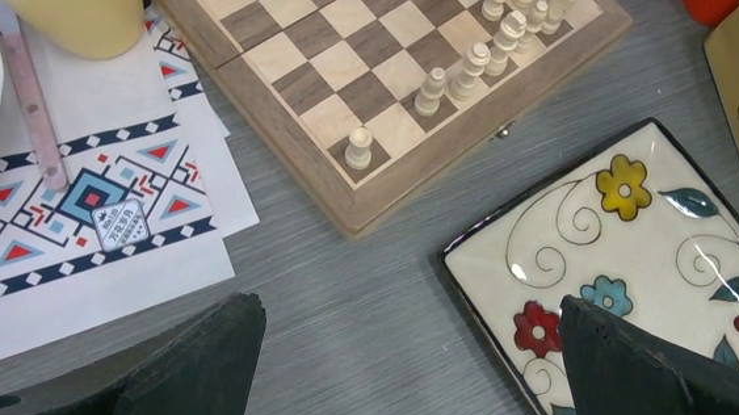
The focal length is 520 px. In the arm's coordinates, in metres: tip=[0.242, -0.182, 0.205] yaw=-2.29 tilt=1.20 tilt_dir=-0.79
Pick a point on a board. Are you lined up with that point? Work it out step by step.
Board: pixel (303, 58)
Where the gripper would land if it went straight down: (365, 364)
Gap right in the image ~ -0.050 m
Gap up in the image ~ 0.200 m
Image right, in the arm's axes = (cos(yaw), sin(yaw)) = (cos(-2.29), sin(-2.29)) = (-0.659, -0.752)
Image up, in the arm's axes = (-sin(yaw), cos(yaw)) = (0.752, -0.659)
Move = gap right * image right + gap up * image up = -0.050 * (-0.659, -0.752) + 0.200 * (0.752, -0.659) = (0.183, -0.094) m
Target = tip + move = (0.242, -0.182) + (0.183, -0.094) = (0.425, -0.276) m
Length of the move = sqrt(0.183**2 + (-0.094)**2) = 0.206 m
Lined up (within 0.02 m)? 0.206 >= 0.02, so no
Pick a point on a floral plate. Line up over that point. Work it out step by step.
Floral plate: pixel (643, 283)
Where the gripper would land if it went straight down: (365, 364)
Gap right in the image ~ 0.194 m
Gap up in the image ~ 0.056 m
Image right, in the arm's axes = (cos(yaw), sin(yaw)) = (cos(-2.29), sin(-2.29)) = (-0.659, -0.752)
Image up, in the arm's axes = (-sin(yaw), cos(yaw)) = (0.752, -0.659)
Move = gap right * image right + gap up * image up = 0.194 * (-0.659, -0.752) + 0.056 * (0.752, -0.659) = (-0.086, -0.183) m
Target = tip + move = (0.242, -0.182) + (-0.086, -0.183) = (0.156, -0.365) m
Length of the move = sqrt((-0.086)**2 + (-0.183)**2) = 0.202 m
Lined up already (within 0.02 m)? 0.202 >= 0.02, so no
